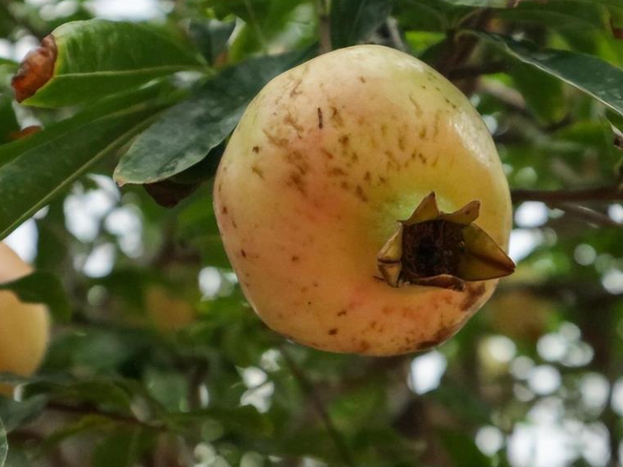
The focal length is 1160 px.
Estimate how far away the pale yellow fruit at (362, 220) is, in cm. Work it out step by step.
Opposite edges: (362, 44), (362, 355)
Actual size ≈ 7.8 cm
Apparent size = 355 − 44 = 311 px
Depth = focal length × actual size / apparent size = 1160 × 7.8 / 311 = 29.1 cm
